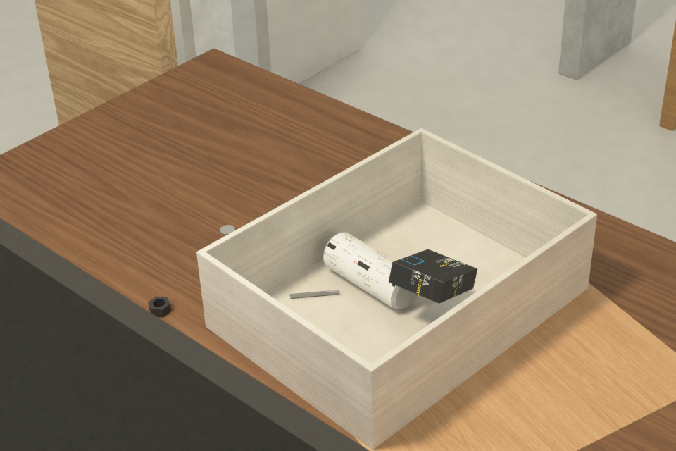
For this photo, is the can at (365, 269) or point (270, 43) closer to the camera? The can at (365, 269)
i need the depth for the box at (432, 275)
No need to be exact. 5 feet
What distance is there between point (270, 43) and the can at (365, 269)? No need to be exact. 6 feet
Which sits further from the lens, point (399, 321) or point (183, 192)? Point (183, 192)
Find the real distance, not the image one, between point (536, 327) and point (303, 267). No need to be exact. 1 foot
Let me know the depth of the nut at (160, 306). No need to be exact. 5 feet
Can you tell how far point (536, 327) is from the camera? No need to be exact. 5 feet
